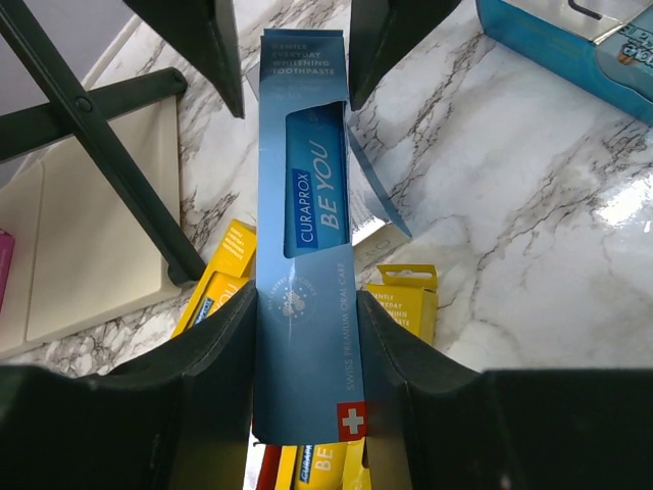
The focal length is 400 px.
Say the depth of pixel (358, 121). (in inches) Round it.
12 in from the camera.
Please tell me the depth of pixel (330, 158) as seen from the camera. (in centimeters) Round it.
Maybe 15 cm.
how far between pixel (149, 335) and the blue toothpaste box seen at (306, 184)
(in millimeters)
309 mm
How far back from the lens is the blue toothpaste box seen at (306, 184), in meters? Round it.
The depth is 0.15 m.
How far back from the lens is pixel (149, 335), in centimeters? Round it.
Roughly 38 cm.
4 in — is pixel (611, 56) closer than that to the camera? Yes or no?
no
